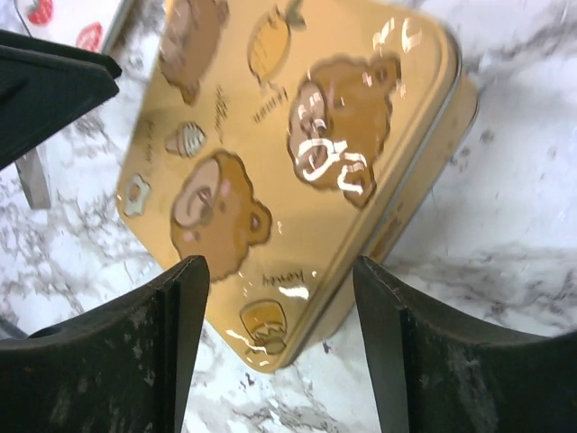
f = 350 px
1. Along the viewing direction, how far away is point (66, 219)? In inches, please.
17.3
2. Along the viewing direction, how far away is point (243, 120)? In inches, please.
7.2
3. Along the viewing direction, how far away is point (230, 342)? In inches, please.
7.6
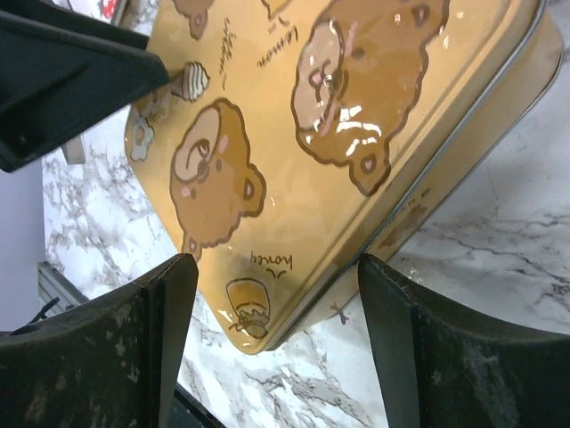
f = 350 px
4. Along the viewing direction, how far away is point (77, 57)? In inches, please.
6.2
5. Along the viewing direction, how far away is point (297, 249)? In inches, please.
5.3
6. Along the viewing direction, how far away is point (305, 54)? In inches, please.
4.9
